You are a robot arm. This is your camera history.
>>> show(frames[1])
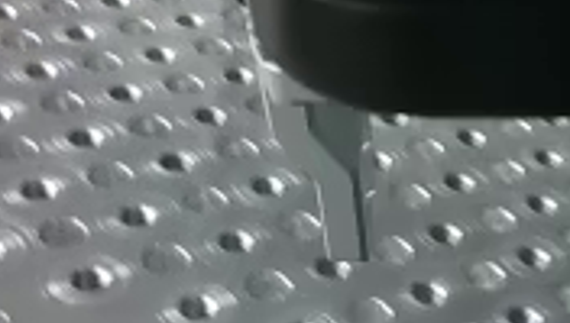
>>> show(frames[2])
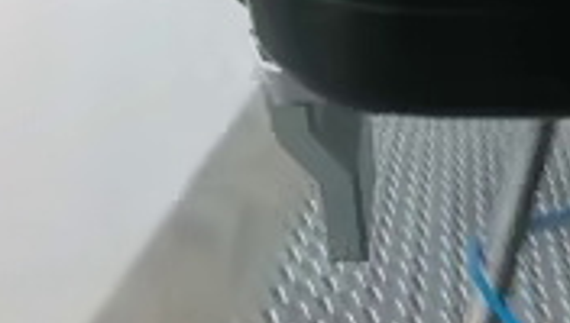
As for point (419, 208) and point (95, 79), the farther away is point (95, 79).
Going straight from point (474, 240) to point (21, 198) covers 98 cm.
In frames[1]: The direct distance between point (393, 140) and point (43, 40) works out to 9 cm.
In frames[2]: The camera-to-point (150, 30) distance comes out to 127 cm.
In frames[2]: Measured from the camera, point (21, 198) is 138 cm away.
